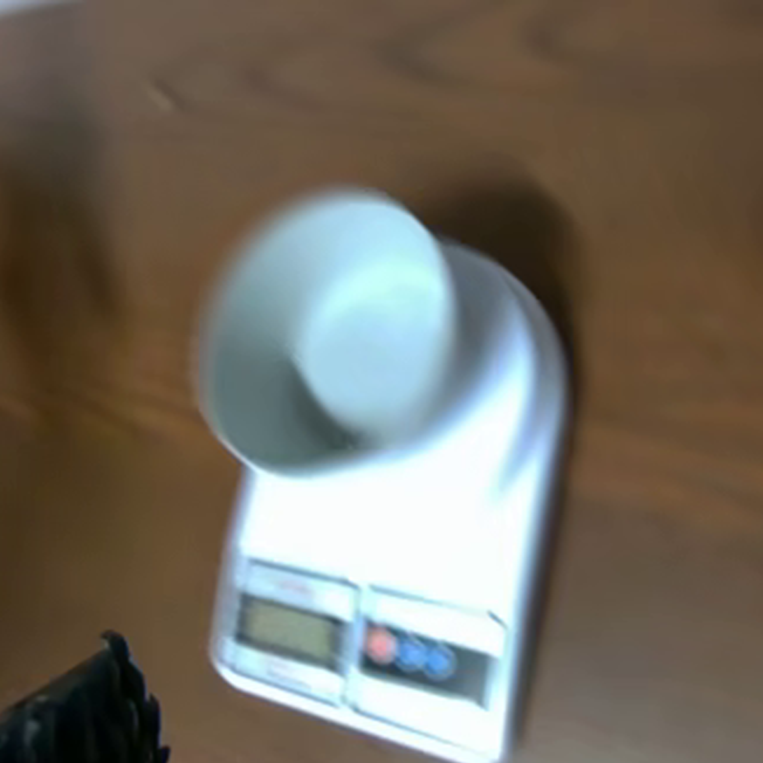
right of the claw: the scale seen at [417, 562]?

no

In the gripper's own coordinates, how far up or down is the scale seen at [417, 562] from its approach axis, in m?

down: 0.123m

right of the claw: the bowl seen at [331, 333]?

no

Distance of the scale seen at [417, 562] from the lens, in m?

approximately 0.330m

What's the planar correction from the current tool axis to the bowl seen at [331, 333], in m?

left: 0.077m, down: 0.041m

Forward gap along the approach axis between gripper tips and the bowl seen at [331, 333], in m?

approximately 0.269m

